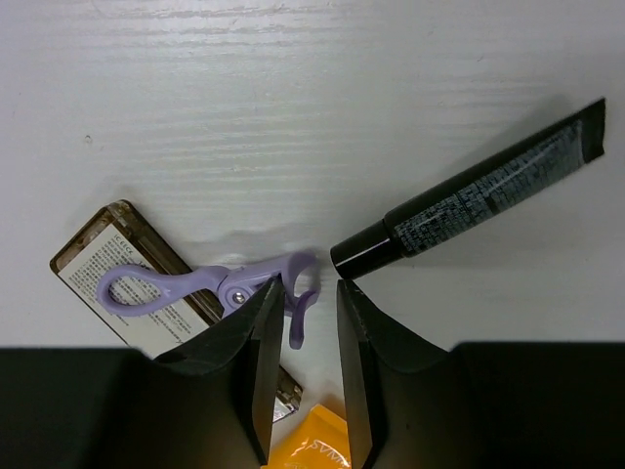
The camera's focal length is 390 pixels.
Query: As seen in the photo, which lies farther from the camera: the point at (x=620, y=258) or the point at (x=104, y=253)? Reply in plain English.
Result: The farther one is the point at (x=104, y=253).
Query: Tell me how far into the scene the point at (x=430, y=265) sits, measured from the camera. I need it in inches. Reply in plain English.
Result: It's roughly 6.0 in from the lens.
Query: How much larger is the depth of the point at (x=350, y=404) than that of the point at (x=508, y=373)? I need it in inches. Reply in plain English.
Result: My estimate is 2.5 in.
